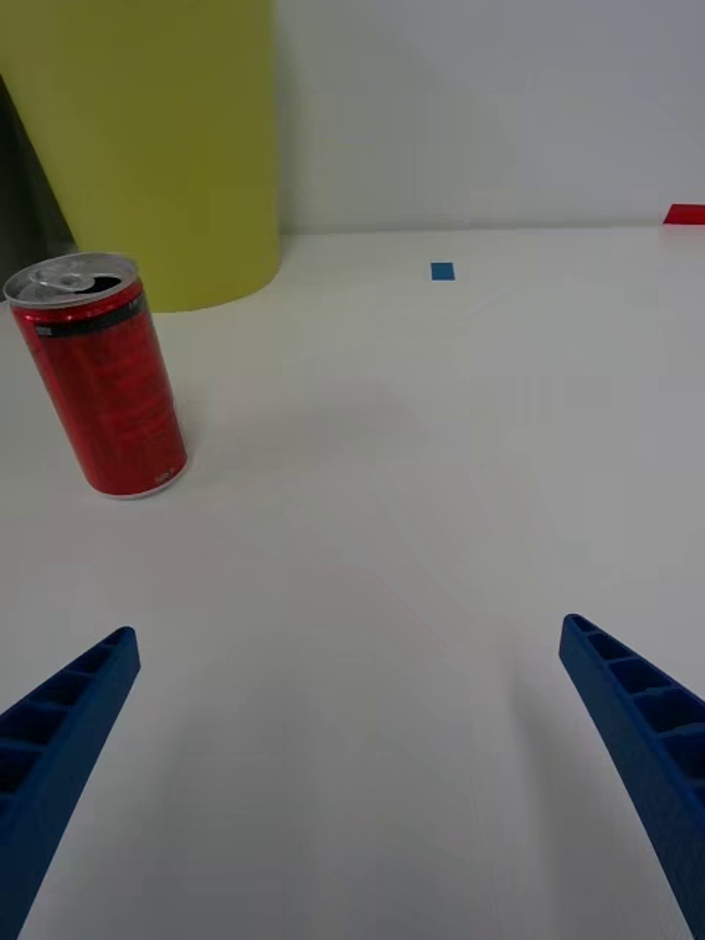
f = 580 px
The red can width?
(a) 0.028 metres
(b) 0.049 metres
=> b
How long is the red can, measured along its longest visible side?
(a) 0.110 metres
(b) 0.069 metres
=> a
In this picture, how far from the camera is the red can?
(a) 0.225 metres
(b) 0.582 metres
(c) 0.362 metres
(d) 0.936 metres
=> a
